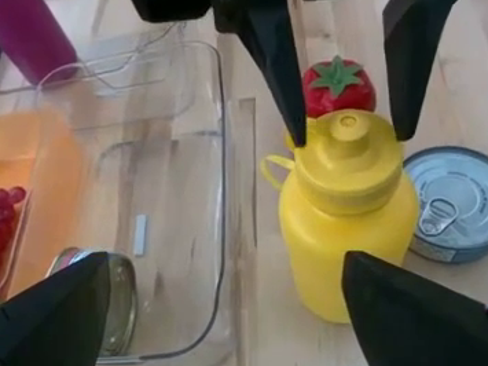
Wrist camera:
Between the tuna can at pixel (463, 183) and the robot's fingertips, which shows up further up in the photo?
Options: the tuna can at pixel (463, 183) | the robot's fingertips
the tuna can at pixel (463, 183)
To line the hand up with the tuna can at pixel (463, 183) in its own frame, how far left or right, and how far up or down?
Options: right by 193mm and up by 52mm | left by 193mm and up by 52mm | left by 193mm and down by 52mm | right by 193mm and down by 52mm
right by 193mm and down by 52mm
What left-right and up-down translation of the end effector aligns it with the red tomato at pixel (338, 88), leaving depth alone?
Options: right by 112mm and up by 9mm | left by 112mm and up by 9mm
right by 112mm and up by 9mm
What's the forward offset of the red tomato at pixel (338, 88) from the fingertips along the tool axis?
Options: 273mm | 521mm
273mm
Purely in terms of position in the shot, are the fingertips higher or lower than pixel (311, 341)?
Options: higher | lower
higher
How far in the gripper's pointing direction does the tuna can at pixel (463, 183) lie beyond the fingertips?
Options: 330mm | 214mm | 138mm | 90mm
214mm
